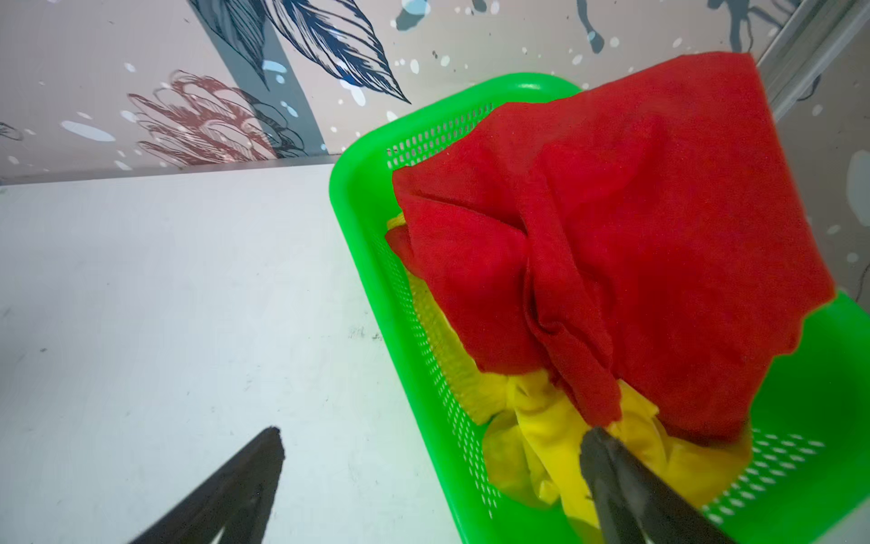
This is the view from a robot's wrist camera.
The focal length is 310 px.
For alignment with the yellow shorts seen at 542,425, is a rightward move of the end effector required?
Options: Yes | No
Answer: Yes
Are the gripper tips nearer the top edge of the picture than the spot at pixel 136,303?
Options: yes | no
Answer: no
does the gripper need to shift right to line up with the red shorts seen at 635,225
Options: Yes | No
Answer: Yes
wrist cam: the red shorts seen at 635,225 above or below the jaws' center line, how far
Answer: up by 20 mm
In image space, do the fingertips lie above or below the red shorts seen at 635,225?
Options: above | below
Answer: below
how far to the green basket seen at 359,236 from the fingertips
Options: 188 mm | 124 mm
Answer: 188 mm
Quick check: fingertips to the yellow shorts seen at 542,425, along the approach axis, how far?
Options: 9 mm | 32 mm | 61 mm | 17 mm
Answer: 61 mm
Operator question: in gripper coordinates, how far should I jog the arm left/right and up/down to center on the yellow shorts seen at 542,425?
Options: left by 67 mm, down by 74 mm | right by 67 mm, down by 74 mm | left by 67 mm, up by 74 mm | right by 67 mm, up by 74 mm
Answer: right by 67 mm, down by 74 mm
